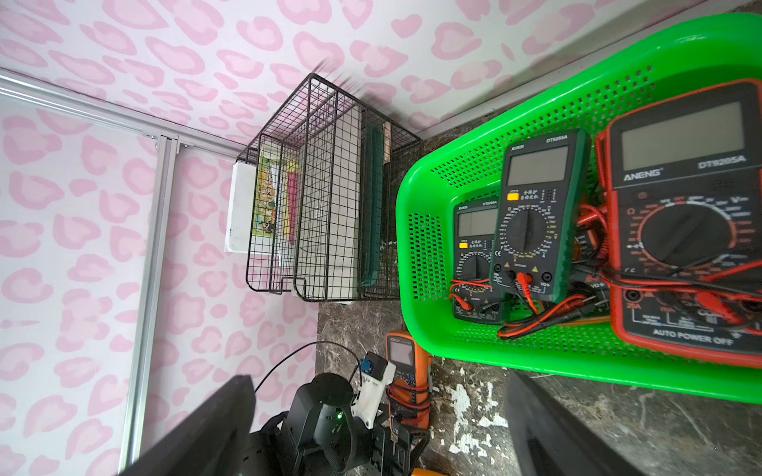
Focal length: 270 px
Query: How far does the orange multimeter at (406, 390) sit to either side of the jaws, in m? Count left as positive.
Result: -0.046
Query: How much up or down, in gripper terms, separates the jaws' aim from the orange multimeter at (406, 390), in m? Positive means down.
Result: 0.329
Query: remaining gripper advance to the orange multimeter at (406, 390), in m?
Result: 0.235
